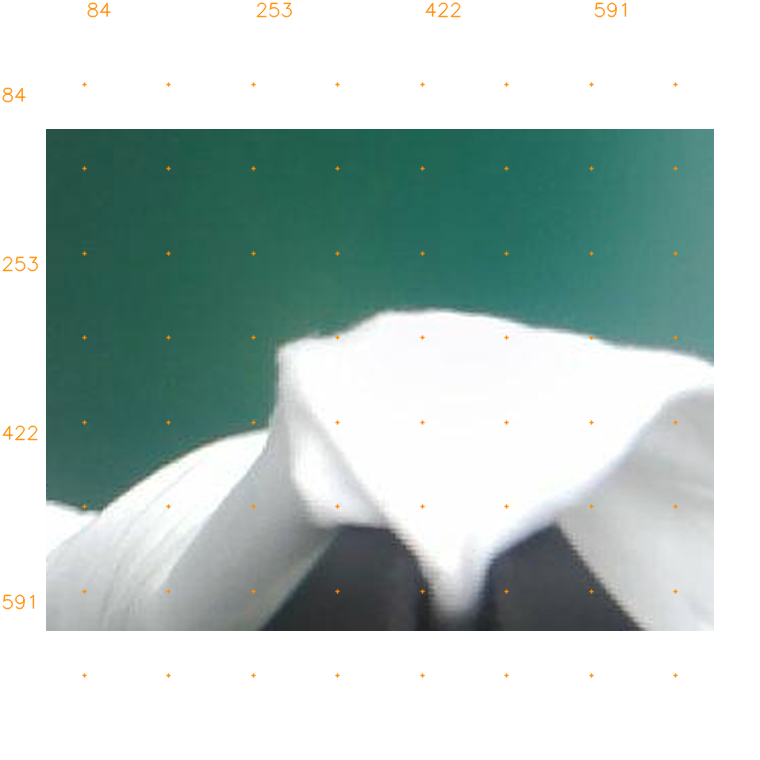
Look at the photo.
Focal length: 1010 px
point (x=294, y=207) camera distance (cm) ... 70
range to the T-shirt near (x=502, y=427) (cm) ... 11
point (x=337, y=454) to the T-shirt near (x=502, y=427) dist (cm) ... 2
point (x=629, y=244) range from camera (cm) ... 62
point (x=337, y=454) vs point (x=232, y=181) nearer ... point (x=337, y=454)
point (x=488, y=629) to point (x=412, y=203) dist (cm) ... 61
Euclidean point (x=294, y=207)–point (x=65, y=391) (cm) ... 19
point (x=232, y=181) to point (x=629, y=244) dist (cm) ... 29
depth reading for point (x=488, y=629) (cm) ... 9
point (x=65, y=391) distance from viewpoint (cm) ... 65
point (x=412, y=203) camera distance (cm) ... 68
